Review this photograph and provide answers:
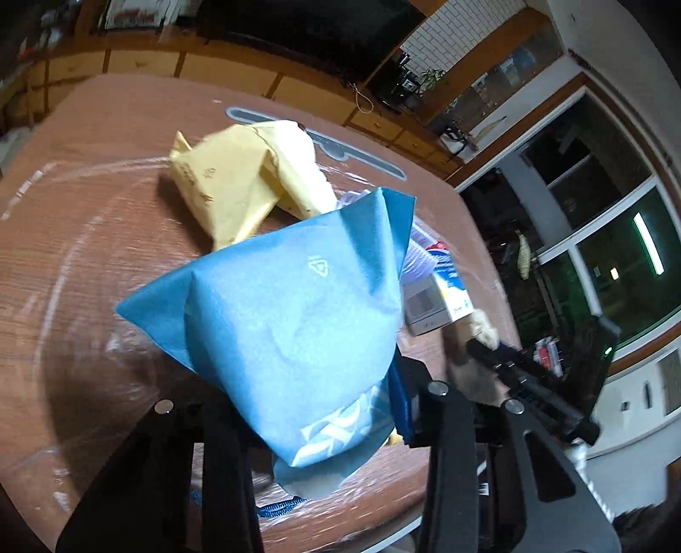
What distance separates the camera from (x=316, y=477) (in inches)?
3.29

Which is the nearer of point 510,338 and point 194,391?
point 194,391

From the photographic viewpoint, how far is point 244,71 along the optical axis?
40.28 inches

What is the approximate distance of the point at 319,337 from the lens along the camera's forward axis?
69 millimetres

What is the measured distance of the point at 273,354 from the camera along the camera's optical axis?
0.201ft

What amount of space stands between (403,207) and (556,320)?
97.96 inches

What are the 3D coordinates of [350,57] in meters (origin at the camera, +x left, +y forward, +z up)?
(-0.083, 1.242, 1.436)

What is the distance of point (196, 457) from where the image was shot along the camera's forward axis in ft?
0.324

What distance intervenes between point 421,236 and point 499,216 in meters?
3.305

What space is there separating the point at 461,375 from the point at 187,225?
0.956ft

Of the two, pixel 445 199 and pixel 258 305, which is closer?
pixel 258 305

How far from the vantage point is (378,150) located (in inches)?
14.83

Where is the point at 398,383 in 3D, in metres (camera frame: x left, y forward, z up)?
(-0.021, 0.082, -0.035)

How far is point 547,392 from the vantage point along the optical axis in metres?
0.151

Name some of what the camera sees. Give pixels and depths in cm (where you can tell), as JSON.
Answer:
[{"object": "blue paper bag", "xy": [290, 306], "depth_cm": 6.6}, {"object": "ball", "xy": [483, 325], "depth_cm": 24.6}, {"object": "wooden table", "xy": [85, 263]}, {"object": "yellow padded envelope", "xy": [238, 183], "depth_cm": 13.7}]

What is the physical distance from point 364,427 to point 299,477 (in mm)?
38

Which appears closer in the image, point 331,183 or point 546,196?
point 331,183

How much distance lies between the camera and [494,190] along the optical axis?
2.941 metres
